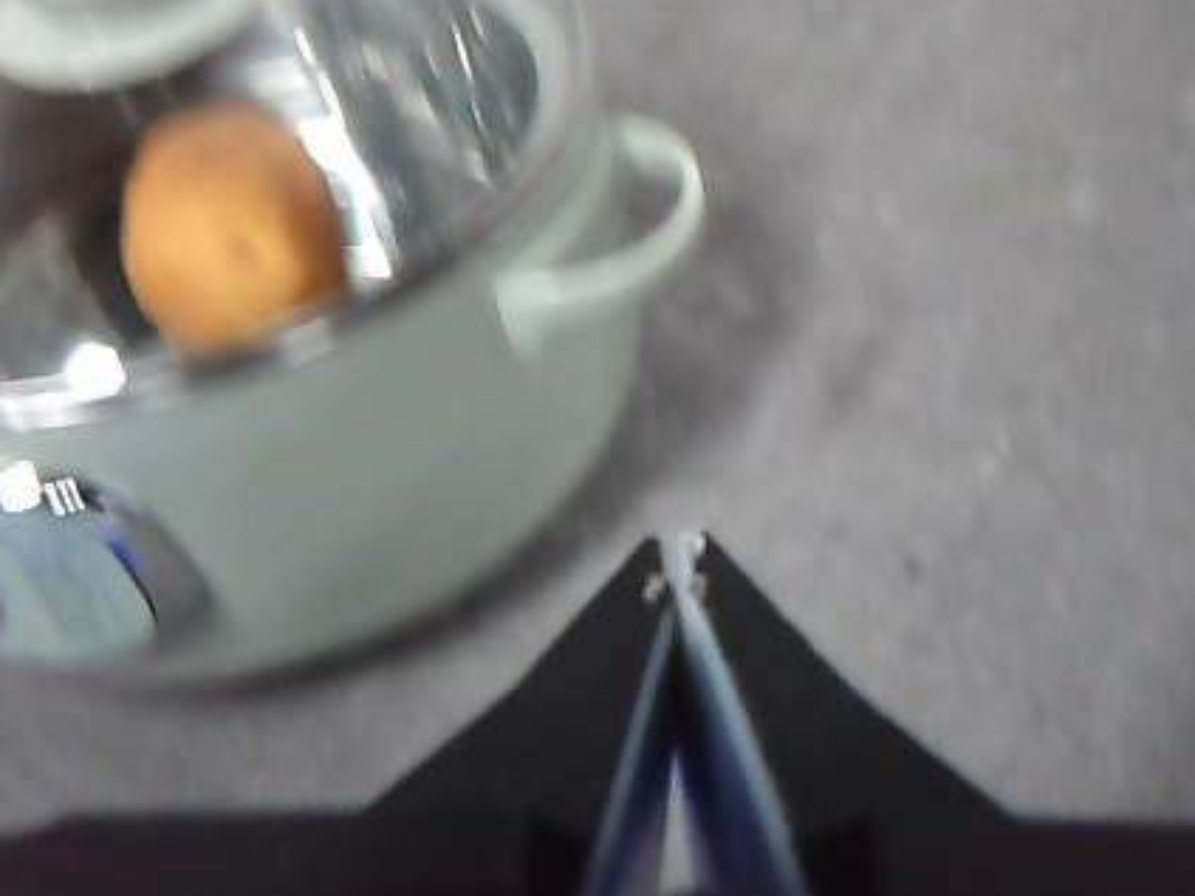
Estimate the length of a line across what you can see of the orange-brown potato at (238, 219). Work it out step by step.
True size ≈ 6.3 cm
Edge pixels: (126, 276), (323, 177)
Apparent size = √((323 − 126)² + (276 − 177)²) = 220 px
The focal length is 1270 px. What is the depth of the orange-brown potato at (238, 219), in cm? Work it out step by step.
Depth = focal length × true size / apparent size = 1270 × 6.3 / 220 = 36.4 cm
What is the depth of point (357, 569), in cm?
32.9
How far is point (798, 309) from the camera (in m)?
0.465
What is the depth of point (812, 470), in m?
0.414
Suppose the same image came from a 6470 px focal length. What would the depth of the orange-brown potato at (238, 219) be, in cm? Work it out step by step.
Depth = focal length × true size / apparent size = 6470 × 6.3 / 220 = 185.3 cm
